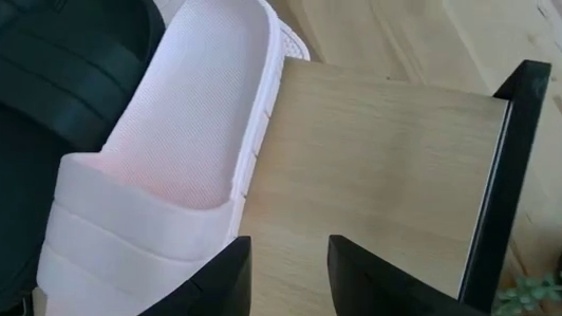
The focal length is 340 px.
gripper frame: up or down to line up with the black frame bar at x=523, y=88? It's up.
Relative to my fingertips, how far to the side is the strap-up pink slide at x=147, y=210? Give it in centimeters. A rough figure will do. Close to 6 centimeters left.
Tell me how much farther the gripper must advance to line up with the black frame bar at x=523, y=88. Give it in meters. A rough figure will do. Around 0.07 meters to go.
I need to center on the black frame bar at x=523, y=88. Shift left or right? Looks like right.
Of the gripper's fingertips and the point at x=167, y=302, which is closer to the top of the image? The gripper's fingertips are closer to the top edge than the point at x=167, y=302.
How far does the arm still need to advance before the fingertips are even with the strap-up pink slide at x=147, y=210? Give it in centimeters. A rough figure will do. About 4 centimeters.
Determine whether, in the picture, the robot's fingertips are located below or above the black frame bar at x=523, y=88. In the picture, the robot's fingertips are below the black frame bar at x=523, y=88.
